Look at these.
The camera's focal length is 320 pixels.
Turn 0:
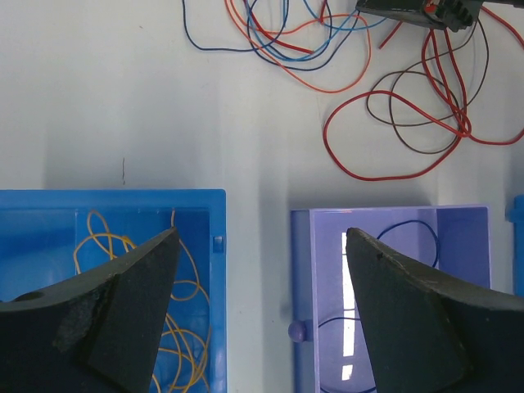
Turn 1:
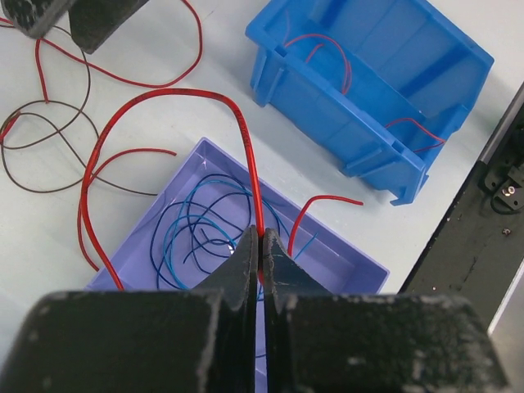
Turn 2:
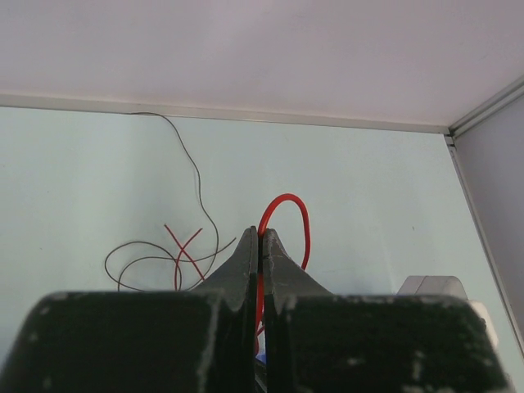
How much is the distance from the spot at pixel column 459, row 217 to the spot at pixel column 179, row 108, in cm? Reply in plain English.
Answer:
The direct distance between the spot at pixel column 459, row 217 and the spot at pixel column 179, row 108 works out to 64.8 cm.
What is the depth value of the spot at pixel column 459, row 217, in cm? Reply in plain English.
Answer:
The estimated depth of the spot at pixel column 459, row 217 from the camera is 71.1 cm.
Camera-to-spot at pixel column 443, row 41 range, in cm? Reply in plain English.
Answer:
The spot at pixel column 443, row 41 sits 54.6 cm from the camera.
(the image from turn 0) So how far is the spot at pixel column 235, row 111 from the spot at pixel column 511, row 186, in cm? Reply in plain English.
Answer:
The vector from the spot at pixel column 235, row 111 to the spot at pixel column 511, row 186 has a length of 33.1 cm.
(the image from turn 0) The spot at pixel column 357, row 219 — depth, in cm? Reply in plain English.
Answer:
From where the picture was taken, the spot at pixel column 357, row 219 is about 33.6 cm away.
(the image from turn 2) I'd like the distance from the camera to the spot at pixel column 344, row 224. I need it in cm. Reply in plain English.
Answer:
Relative to the camera, the spot at pixel column 344, row 224 sits at a depth of 62.2 cm.
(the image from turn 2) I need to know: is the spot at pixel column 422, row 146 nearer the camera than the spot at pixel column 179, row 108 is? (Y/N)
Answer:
N
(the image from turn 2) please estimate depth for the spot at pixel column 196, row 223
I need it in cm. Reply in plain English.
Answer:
The range from the camera to the spot at pixel column 196, row 223 is 54.1 cm.
